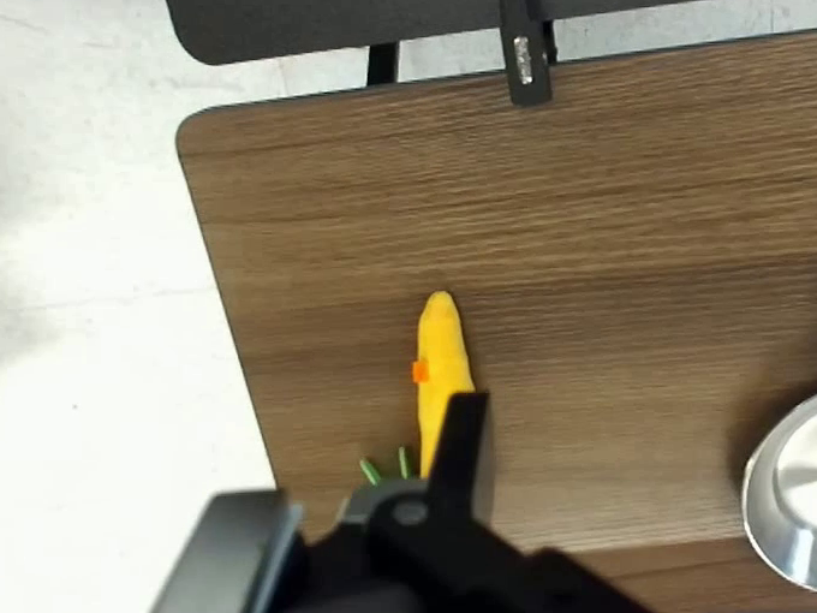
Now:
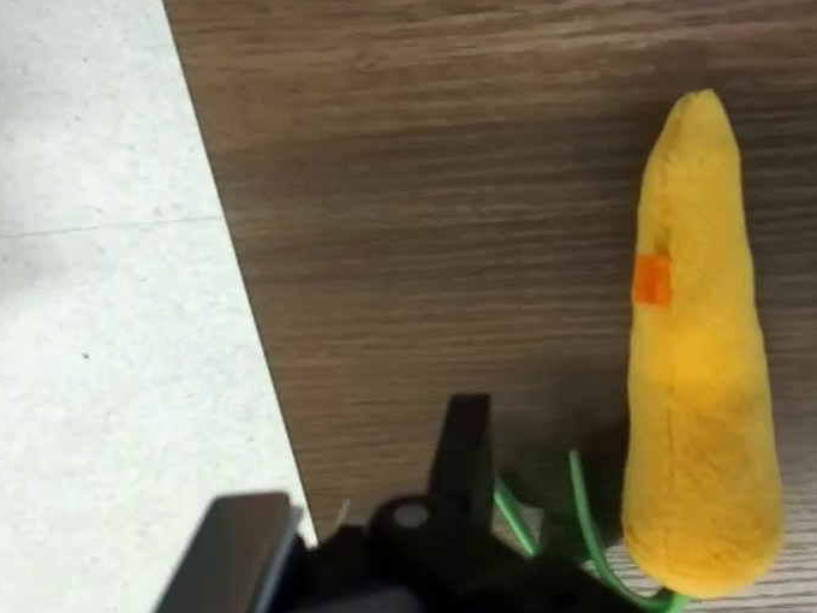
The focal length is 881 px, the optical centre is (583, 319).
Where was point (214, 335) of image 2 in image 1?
[185, 386]
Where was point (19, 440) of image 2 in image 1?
[16, 480]
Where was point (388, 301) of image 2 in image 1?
[318, 383]
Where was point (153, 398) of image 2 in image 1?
[133, 440]
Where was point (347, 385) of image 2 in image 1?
[300, 423]
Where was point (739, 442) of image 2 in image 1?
hidden
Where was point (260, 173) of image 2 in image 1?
[258, 329]
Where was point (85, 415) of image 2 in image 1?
[74, 456]
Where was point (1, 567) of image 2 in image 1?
out of view
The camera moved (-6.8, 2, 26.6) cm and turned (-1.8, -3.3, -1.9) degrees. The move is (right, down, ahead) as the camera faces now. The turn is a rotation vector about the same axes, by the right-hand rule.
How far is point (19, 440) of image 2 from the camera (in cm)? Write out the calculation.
In image 1: (16, 480)
Lens distortion: small
With the camera's turn undone = (16, 480) rotated by (1.8, 3.3, 1.9) degrees = (83, 429)
Disparity in x = 83 − 19 = 64 px
Pixels from centre = 83 − 583 = -500 px
Depth = (focal length × move right − pixels from centre × move ahead) / disparity = (881 × (-6.8) − (-500) × 26.6) / 64 = (-5990.8 − (-13300)) / 64 = 7309.2 / 64 = 114.2 cm
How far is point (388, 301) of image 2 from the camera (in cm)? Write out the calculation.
In image 1: (318, 383)
Lens distortion: small
With the camera's turn undone = (318, 383) rotated by (1.8, 3.3, 1.9) degrees = (371, 347)
Disparity in y = 347 − 301 = 46 px
Pixels from centre = 347 − 319 = 28 px
Depth = (focal length × move down − pixels from centre × move ahead) / disparity = (881 × 2 − 28 × 26.6) / 46 = (1762 − 744.8) / 46 = 1017.2 / 46 = 22.1 cm
